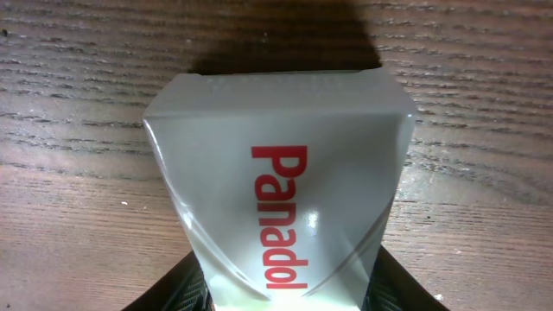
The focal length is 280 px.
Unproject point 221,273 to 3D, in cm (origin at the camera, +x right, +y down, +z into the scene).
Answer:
(-1.4, 3.1, 7.3)

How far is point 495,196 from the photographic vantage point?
0.090 metres

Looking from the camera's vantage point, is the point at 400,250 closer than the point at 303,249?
No

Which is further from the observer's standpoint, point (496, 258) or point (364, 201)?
point (496, 258)

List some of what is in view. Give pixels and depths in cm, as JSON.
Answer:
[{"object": "white Panadol box", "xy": [276, 173], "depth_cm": 5.7}]

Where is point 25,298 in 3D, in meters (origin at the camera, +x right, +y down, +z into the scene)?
(-0.131, 0.076, 0.147)

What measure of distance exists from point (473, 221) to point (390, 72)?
2.59 inches

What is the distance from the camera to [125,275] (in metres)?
0.129

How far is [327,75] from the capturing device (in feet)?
0.219

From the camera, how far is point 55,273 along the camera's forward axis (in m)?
0.132

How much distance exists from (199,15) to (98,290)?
5.64 inches

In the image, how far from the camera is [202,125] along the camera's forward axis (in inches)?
2.07

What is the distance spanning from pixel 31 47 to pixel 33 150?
0.036 meters

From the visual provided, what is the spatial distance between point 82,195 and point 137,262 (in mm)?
40

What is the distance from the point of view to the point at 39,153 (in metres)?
0.091

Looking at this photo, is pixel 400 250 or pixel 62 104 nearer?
pixel 62 104

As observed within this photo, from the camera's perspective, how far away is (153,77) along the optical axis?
7.4cm

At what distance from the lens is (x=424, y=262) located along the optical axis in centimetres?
11.1
